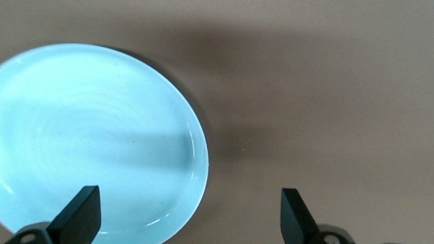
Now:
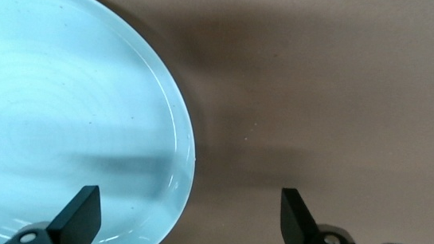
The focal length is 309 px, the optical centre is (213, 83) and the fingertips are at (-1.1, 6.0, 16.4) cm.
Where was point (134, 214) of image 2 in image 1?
[169, 201]
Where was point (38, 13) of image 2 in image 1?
[100, 69]
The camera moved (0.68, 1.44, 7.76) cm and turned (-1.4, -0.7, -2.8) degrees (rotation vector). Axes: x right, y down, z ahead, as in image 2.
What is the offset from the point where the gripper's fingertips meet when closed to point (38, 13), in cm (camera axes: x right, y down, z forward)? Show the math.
Match in image 1: (100, 69)
Lens distortion: small
Without the rotation = (100, 69) rotated by (1.4, 0.7, 2.8) degrees = (105, 56)
Shift in x = 105 - 38 = 67 px
Pixels from centre = 105 - 213 = -108 px
Depth = (focal length * move right - pixels from centre * move ahead) / shift = (309 * 0.68 - (-108) * 7.76) / 67 = (210.12 - (-838.08)) / 67 = 1048.2 / 67 = 15.6 cm
Right of the camera = (x - centre x) * depth / focal length = (38 - 213) * 15.6 / 309 = -8.8 cm
Down from the camera = (y - centre y) * depth / focal length = (13 - 83) * 15.6 / 309 = -3.5 cm
From the fingertips = (right, down, depth) - fingertips = (-8.8, -3.5, 15.6) - (-1.1, 6.0, 16.4) = (-7.7, -9.5, -0.8) cm
Is that point where the fingertips would close? no
